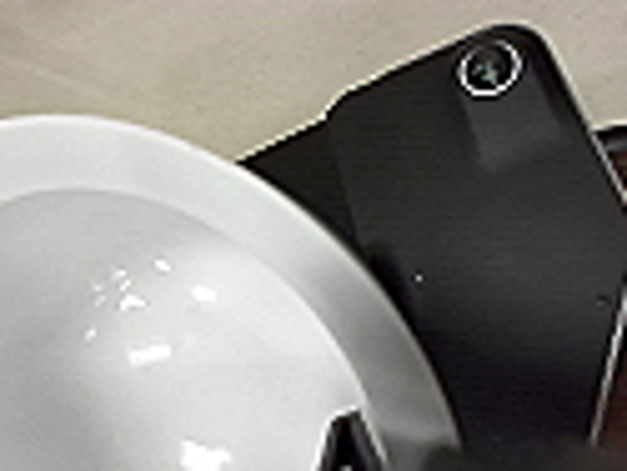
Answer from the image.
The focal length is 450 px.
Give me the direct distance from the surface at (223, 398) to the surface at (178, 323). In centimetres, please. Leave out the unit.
3.0

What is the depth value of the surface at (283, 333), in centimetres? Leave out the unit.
13.9

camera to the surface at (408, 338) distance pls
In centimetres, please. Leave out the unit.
11.1

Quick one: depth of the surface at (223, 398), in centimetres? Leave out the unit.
15.4

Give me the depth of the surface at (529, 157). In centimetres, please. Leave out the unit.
40.0

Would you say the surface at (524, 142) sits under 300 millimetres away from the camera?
No.

